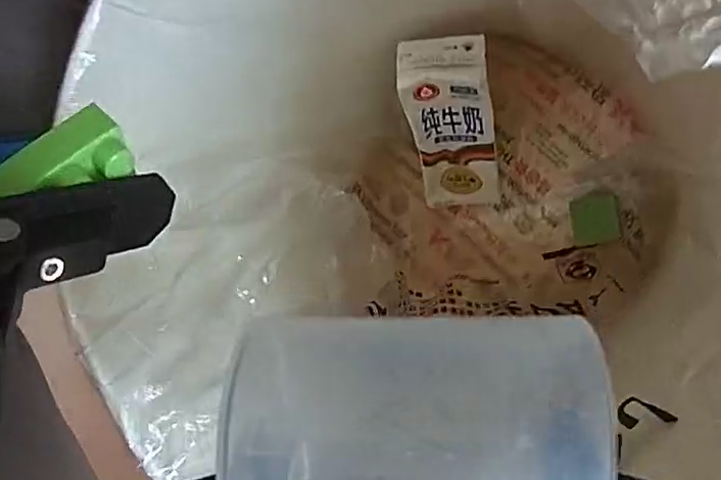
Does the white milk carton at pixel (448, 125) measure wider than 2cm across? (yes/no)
Yes.
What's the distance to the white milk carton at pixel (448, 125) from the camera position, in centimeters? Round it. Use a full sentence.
In this image, the depth of the white milk carton at pixel (448, 125) is roughly 35cm.
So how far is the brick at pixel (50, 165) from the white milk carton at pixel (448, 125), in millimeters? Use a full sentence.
The real-world distance between the brick at pixel (50, 165) and the white milk carton at pixel (448, 125) is approximately 257mm.
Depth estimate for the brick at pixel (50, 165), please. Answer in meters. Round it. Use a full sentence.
The depth of the brick at pixel (50, 165) is 0.12m.
